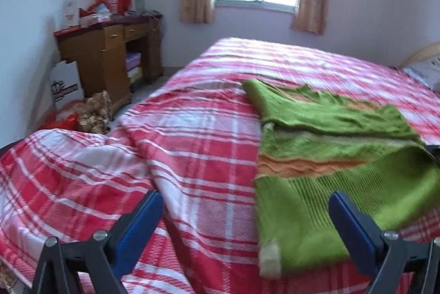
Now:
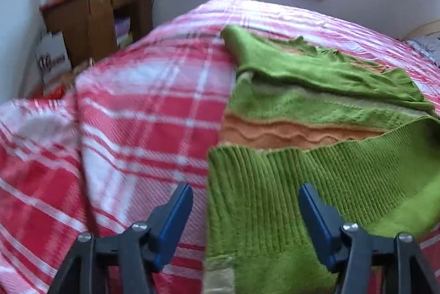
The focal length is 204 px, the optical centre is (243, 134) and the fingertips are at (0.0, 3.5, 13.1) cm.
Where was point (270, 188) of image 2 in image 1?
[294, 201]
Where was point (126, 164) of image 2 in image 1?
[190, 190]
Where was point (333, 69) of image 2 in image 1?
[333, 113]
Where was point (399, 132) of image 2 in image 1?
[383, 159]
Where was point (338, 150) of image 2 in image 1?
[336, 176]
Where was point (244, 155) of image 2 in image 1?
[274, 182]
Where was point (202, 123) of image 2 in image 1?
[242, 161]
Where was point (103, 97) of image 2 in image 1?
[158, 139]
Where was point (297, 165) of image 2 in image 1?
[309, 187]
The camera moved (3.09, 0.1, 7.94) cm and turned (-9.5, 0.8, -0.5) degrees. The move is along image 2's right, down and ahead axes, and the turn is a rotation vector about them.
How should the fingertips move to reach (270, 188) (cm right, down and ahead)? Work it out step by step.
Match in image 1: (294, 201)
Lens distortion: too large to triangulate
Depth ≈ 13.0 cm
Right of the camera = (x - centre x) * depth / focal length = (270 - 243) * 13.0 / 204 = 1.7 cm
Down from the camera = (y - centre y) * depth / focal length = (188 - 134) * 13.0 / 204 = 3.4 cm
Offset = (right, down, depth) - fingertips = (1.7, 3.4, 13.0) - (0.0, 3.5, 13.1) = (1.7, -0.1, -0.1) cm
If I closed now, would that point be between the fingertips? yes
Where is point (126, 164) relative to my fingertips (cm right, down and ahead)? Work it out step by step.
Match in image 1: (190, 190)
Lens distortion: too large to triangulate
Depth ≈ 14.0 cm
Right of the camera ≈ -9.2 cm
Down from the camera ≈ 2.3 cm
Offset = (right, down, depth) - fingertips = (-9.2, 2.3, 14.0) - (0.0, 3.5, 13.1) = (-9.2, -1.2, 0.9) cm
If I closed now, would that point be between the fingertips? no
